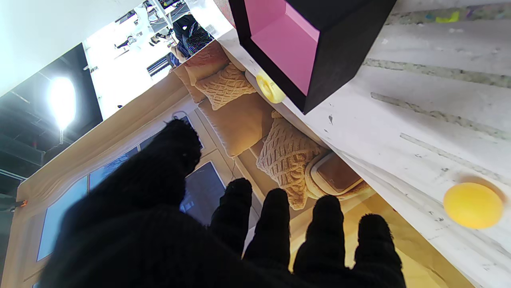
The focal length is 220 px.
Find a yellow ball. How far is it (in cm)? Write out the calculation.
Location: (472, 203)
Edges: (466, 226), (480, 184)
Size in the image = √((480 − 466)² + (226 − 184)²) = 44 px
Real size ≈ 3.9 cm
Depth = focal length × real size / size in the image = 220 × 3.9 / 44 = 19.5 cm
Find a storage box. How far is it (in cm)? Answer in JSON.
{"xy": [307, 38], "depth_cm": 27.0}
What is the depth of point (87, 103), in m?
3.897
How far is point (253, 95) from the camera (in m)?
0.803
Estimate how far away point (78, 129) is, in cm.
376.0
